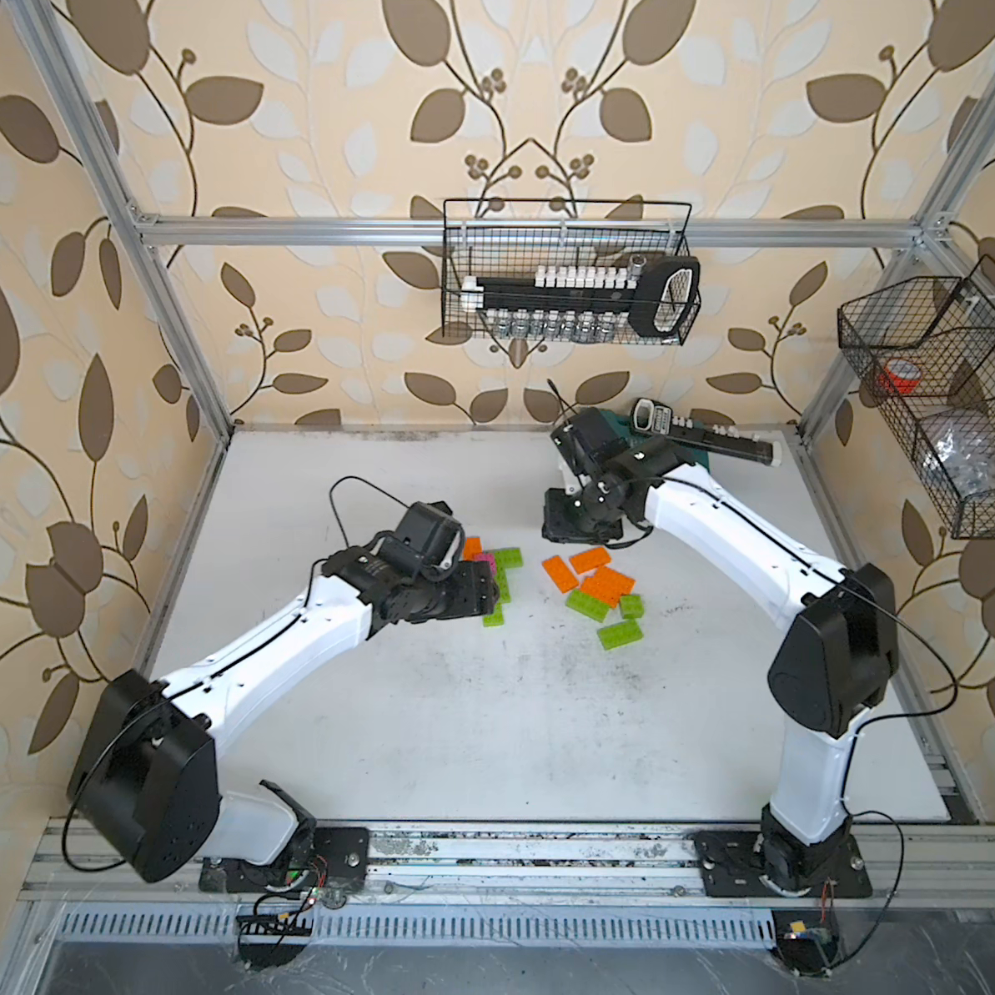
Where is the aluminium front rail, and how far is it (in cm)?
(608, 865), 76.7 cm
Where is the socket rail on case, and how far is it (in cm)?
(648, 416), 116.1 cm
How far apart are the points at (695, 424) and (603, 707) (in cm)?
56.9
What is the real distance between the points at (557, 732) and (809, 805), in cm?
33.5
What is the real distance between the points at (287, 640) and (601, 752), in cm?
52.8
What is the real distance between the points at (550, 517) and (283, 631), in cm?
38.0
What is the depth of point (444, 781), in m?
0.823
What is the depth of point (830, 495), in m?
1.179
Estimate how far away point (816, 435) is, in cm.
123.8
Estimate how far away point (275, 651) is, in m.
0.494
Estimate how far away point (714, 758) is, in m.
0.841
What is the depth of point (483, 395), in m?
1.200
